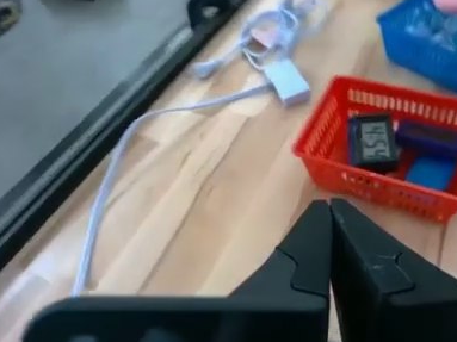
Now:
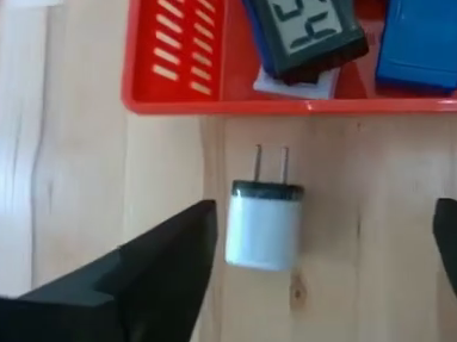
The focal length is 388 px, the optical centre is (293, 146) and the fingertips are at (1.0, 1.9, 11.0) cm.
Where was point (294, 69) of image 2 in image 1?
[364, 164]
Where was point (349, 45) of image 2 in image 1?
[390, 162]
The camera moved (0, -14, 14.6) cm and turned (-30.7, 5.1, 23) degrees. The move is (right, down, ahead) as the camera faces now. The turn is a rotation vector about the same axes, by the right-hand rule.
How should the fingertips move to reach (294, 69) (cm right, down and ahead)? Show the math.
Match in image 1: (364, 164)
Lens distortion: small
Corrected for the turn = (364, 164) rotated by (30.7, -5.1, -23) degrees = (292, -81)
Disparity in y = -81 - 69 = -150 px
Pixels from centre = -81 - 146 = -227 px
Depth = (focal length * move down - pixels from centre * move ahead) / disparity = (388 * (-14) - (-227) * 14.6) / (-150) = (-5432 - (-3314.2)) / (-150) = -2117.8 / (-150) = 14.1 cm
Right of the camera = (x - centre x) * depth / focal length = (294 - 293) * 14.1 / 388 = 0.0 cm
Down from the camera = (y - centre y) * depth / focal length = (69 - 146) * 14.1 / 388 = -2.8 cm
Offset = (right, down, depth) - fingertips = (0.0, -2.8, 14.1) - (1.0, 1.9, 11.0) = (-1.0, -4.7, 3.1) cm
If I closed now, would that point be between the fingertips? no
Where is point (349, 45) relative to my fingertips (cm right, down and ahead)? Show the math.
Match in image 1: (390, 162)
Lens distortion: small
Corrected for the turn = (390, 162) rotated by (30.7, -5.1, -23) degrees = (319, -96)
Disparity in y = -96 - 45 = -141 px
Pixels from centre = -96 - 146 = -242 px
Depth = (focal length * move down - pixels from centre * move ahead) / disparity = (388 * (-14) - (-242) * 14.6) / (-141) = (-5432 - (-3533.2)) / (-141) = -1898.8 / (-141) = 13.5 cm
Right of the camera = (x - centre x) * depth / focal length = (349 - 293) * 13.5 / 388 = 1.9 cm
Down from the camera = (y - centre y) * depth / focal length = (45 - 146) * 13.5 / 388 = -3.5 cm
Offset = (right, down, depth) - fingertips = (1.9, -3.5, 13.5) - (1.0, 1.9, 11.0) = (0.9, -5.4, 2.5) cm
If I closed now, would that point be between the fingertips? no
